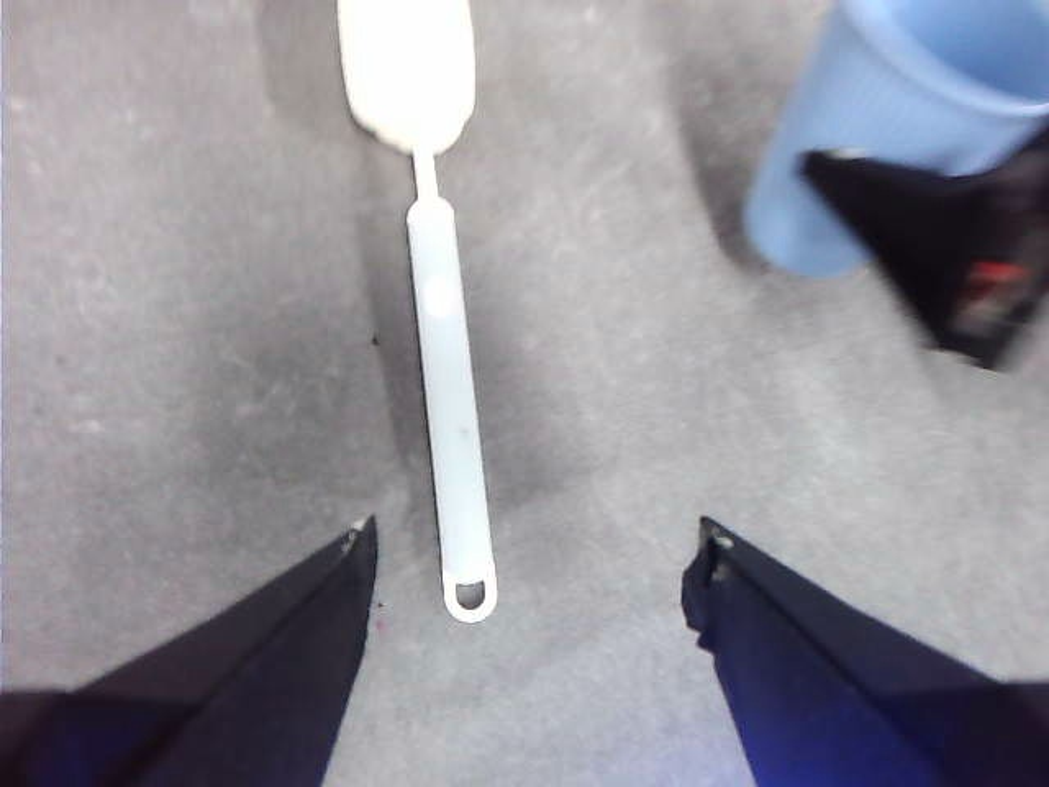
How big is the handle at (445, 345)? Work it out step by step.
Actual size: about 17.0 cm
Endpoints: (431, 194), (473, 621)
Apparent size = sqrt((473 - 431)^2 + (621 - 194)^2) = 429 px
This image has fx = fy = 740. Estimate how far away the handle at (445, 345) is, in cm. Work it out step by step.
Distance = focal length * actual size / apparent size = 740 * 17.0 / 429 = 29.3 cm
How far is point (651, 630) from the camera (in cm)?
29.1
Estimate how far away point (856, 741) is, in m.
0.071
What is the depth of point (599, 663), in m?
0.281
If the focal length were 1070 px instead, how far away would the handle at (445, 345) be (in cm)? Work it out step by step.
Distance = focal length * actual size / apparent size = 1070 * 17.0 / 429 = 42.4 cm
